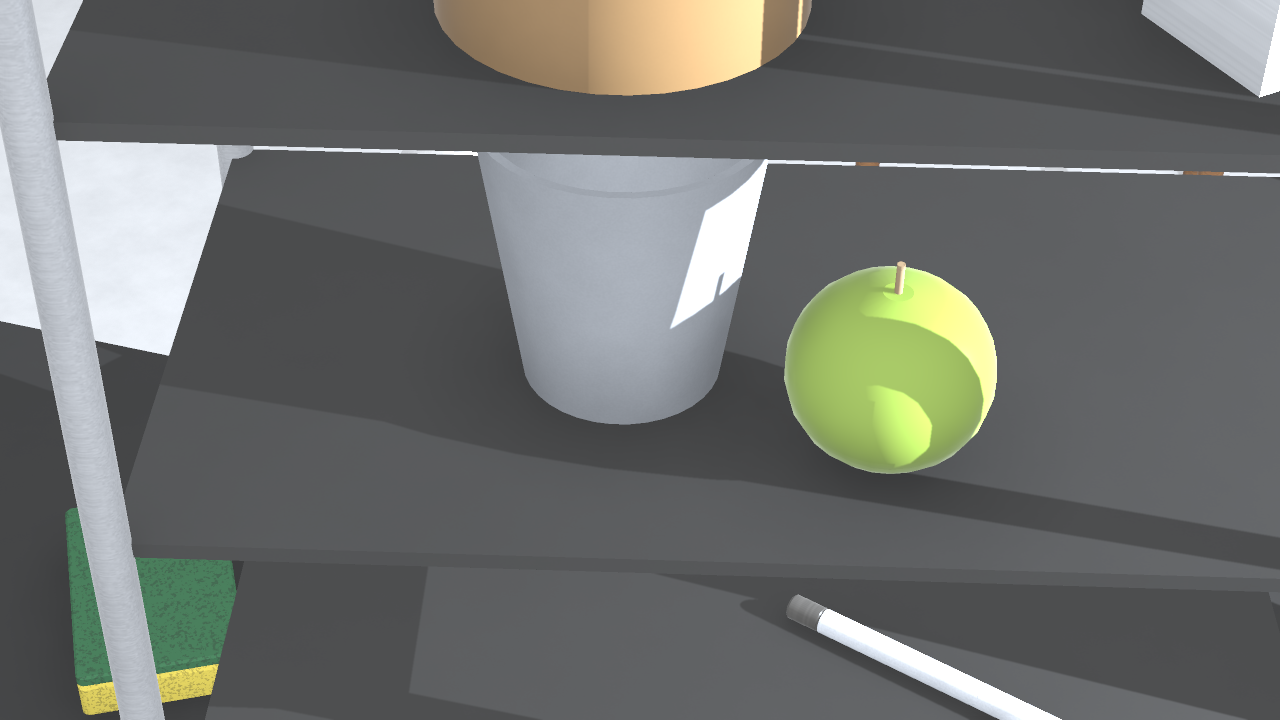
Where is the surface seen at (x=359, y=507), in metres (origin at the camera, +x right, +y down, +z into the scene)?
(-0.084, 0.044, 0.652)

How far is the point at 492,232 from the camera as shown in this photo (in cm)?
76.3

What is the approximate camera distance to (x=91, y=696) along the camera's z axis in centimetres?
97.0

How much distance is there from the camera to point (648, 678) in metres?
0.797

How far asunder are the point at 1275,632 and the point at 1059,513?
0.681ft

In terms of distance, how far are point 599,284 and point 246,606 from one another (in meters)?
0.257

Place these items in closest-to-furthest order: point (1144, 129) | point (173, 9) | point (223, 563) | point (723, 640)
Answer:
point (1144, 129) → point (173, 9) → point (723, 640) → point (223, 563)

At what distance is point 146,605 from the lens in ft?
3.274

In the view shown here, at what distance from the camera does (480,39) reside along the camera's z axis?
0.568 m

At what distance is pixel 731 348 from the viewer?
71.4cm

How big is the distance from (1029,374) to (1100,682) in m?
0.152

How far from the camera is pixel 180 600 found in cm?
100.1

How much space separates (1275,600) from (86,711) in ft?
1.834

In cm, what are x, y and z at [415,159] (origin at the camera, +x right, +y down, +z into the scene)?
(-8.2, -7.4, 79.9)

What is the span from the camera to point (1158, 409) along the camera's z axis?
69.2cm

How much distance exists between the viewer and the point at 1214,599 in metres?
0.832

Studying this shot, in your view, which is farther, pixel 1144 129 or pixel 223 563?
pixel 223 563

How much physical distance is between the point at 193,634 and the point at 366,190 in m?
0.292

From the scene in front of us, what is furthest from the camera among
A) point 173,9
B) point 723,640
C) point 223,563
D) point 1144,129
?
point 223,563

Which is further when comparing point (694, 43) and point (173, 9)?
point (173, 9)

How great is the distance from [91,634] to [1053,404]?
0.490 m

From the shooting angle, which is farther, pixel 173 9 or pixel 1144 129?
pixel 173 9

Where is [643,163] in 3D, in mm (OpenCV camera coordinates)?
(1, -63, 703)
